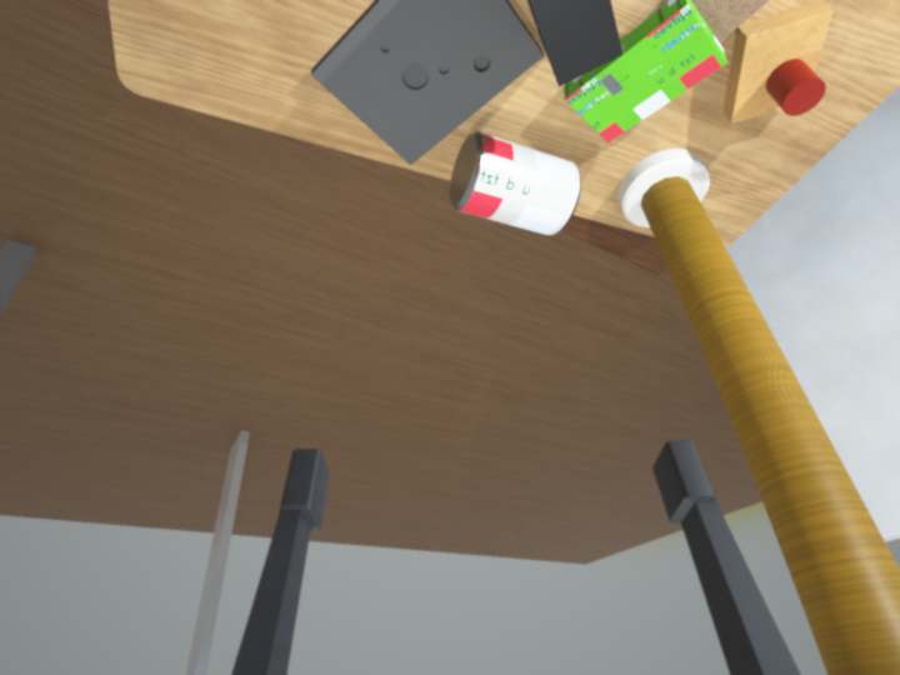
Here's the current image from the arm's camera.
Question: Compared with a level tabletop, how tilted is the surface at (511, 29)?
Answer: 0 deg

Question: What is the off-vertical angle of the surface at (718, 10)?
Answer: 90 deg

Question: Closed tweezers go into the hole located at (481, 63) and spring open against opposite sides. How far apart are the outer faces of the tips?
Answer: 14 millimetres

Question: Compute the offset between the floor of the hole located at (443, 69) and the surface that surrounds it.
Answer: 3 millimetres

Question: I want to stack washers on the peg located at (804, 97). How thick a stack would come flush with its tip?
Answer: 34 millimetres

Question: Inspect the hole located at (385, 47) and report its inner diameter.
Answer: 8 millimetres

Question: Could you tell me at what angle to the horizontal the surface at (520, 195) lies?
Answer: 22 deg

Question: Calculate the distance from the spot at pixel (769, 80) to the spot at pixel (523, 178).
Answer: 227 millimetres

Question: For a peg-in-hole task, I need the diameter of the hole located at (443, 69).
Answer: 8 millimetres

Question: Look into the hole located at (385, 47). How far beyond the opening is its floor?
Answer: 3 millimetres

